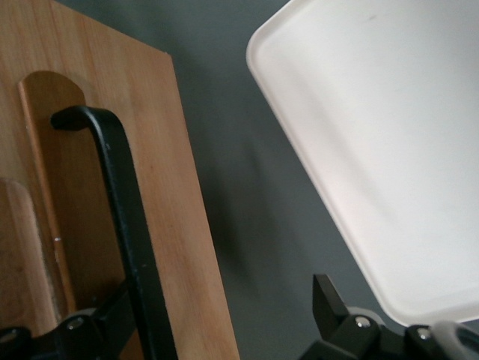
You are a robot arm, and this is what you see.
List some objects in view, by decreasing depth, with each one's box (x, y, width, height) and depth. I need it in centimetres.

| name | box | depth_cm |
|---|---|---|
| white plastic tray | [247, 0, 232, 325] | 30.1 |
| wooden board | [0, 0, 239, 360] | 17.3 |
| black metal handle | [51, 106, 126, 254] | 10.6 |

